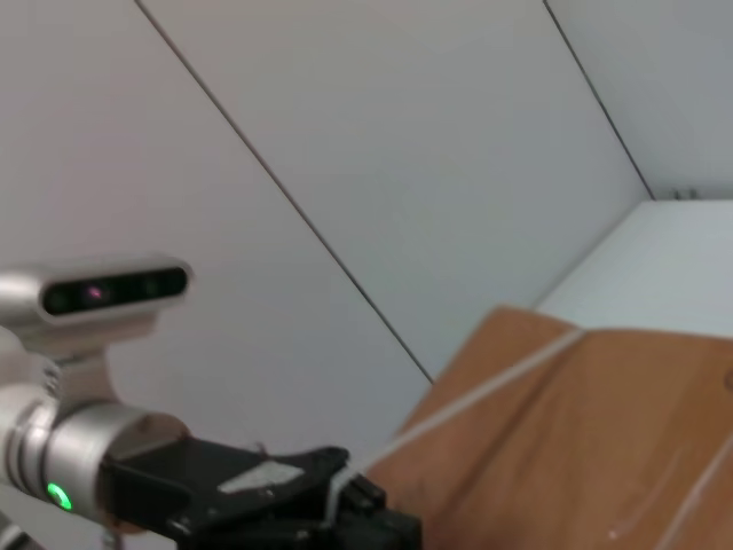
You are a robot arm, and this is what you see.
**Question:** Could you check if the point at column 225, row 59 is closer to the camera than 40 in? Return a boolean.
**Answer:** True

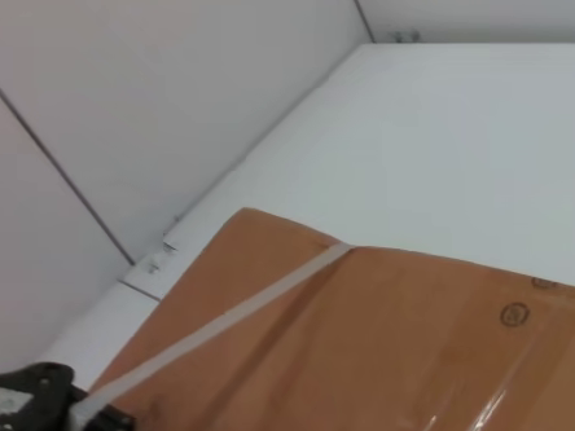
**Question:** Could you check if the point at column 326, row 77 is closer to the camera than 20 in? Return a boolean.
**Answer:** False

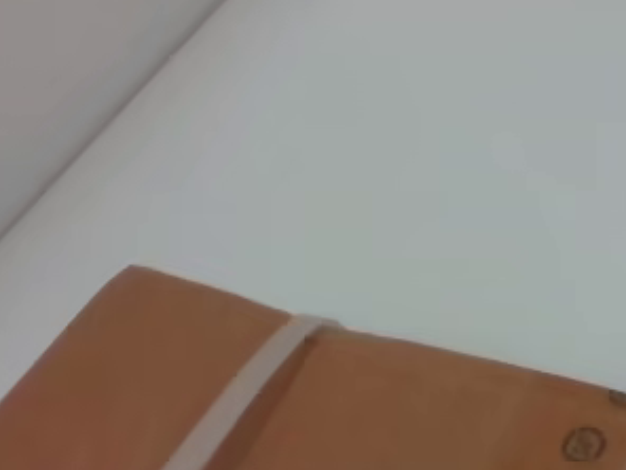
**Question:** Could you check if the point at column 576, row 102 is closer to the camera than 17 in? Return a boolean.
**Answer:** False

